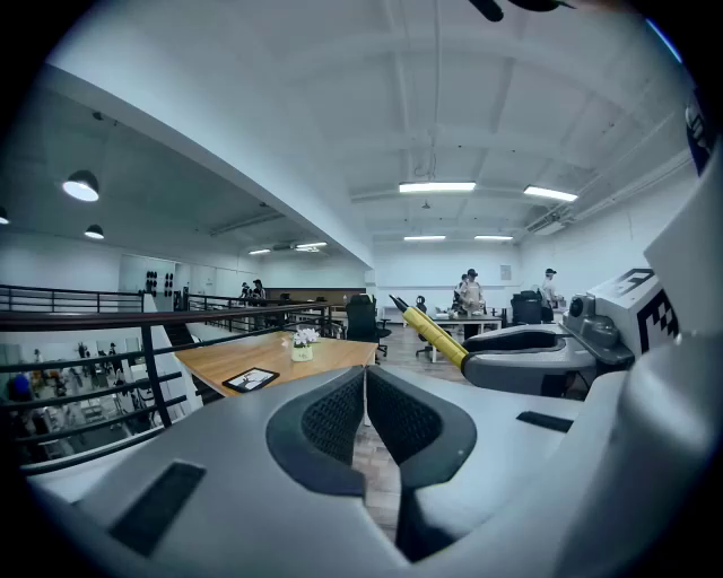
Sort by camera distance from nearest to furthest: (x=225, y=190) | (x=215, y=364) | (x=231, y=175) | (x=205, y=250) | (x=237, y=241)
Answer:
(x=215, y=364)
(x=231, y=175)
(x=225, y=190)
(x=205, y=250)
(x=237, y=241)

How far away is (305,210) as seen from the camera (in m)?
2.156

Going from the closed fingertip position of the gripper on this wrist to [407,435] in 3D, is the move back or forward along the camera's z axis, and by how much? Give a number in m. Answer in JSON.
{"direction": "back", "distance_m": 0.045}

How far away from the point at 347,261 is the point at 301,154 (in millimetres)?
4272

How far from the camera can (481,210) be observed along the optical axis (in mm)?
3994

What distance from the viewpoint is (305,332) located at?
2.985 ft

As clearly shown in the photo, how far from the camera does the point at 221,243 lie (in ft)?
16.438

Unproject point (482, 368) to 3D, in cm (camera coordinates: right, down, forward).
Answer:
(9.3, 6.4, 10.8)

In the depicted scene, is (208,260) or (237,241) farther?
(237,241)

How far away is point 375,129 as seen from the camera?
2.082 metres

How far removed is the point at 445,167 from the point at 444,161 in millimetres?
165

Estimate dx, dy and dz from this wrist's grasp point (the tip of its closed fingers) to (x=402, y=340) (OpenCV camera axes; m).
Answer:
(1.062, 1.376, 4.162)

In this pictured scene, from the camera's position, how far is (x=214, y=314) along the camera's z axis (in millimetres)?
1035

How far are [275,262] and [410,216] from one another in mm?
5130

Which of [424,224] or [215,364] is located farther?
[424,224]

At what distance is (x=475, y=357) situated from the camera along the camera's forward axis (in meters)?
0.115

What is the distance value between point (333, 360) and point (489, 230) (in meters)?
6.433

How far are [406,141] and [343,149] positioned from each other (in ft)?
3.500

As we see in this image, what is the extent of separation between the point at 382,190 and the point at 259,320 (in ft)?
14.196

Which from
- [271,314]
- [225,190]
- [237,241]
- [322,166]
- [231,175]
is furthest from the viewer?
[237,241]

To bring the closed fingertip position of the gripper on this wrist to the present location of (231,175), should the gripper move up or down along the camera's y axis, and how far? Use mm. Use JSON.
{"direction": "up", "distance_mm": 1026}

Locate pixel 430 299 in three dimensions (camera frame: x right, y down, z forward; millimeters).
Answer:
(2437, 495, 5751)

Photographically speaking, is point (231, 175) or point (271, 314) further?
point (271, 314)

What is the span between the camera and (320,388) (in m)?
0.073

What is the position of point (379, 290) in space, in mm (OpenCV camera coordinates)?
(622, 179, 6085)

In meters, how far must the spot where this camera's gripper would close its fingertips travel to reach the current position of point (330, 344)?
1.271

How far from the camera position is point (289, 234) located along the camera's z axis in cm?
562.5
